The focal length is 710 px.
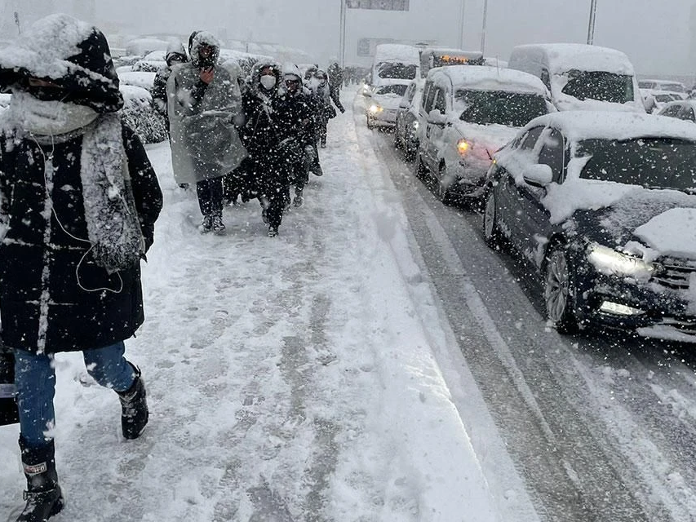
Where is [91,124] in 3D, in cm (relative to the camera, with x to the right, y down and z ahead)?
(-95, -50, 267)

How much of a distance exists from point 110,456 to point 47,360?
818mm

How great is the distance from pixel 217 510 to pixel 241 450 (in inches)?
18.2

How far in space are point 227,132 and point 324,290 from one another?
2.43 m

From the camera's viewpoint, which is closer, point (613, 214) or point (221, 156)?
point (613, 214)

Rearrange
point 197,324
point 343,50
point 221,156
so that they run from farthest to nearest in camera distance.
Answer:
1. point 343,50
2. point 221,156
3. point 197,324

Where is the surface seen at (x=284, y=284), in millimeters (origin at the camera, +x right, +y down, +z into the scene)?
(-541, 199, 6122)

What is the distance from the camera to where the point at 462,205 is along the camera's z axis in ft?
33.7

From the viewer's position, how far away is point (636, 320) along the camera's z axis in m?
4.61

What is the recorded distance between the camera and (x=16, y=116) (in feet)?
8.52

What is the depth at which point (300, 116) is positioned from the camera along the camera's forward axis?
807 cm

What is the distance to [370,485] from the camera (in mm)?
3205

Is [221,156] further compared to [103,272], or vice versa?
[221,156]

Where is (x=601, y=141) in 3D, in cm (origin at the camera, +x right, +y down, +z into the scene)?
(221, -104, 616)

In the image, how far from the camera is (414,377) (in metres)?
4.22

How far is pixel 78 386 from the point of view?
402cm

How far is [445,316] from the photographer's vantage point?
5.60 m

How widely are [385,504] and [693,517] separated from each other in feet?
4.48

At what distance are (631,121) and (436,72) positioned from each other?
6.81 m

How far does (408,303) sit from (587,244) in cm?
147

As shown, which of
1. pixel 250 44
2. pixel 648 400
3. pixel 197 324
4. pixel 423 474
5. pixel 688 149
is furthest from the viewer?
pixel 250 44

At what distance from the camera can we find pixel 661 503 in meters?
3.21

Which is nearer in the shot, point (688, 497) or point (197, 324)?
point (688, 497)
